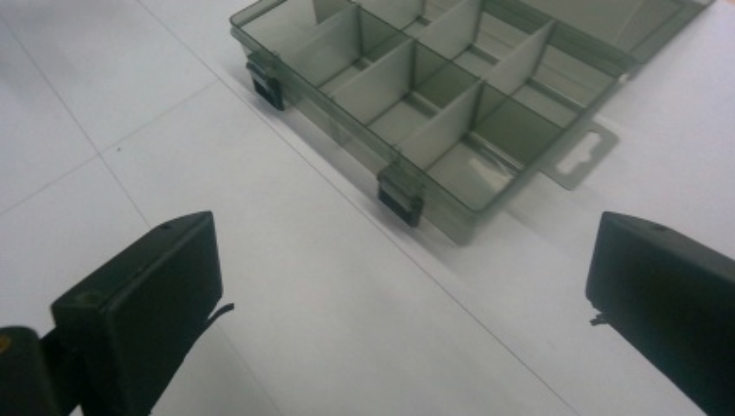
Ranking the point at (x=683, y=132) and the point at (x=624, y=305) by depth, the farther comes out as the point at (x=683, y=132).
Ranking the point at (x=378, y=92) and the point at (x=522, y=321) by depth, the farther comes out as the point at (x=378, y=92).
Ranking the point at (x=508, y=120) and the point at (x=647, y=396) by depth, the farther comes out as the point at (x=508, y=120).
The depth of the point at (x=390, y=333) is 176 mm.
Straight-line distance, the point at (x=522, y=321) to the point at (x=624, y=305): 99 mm.
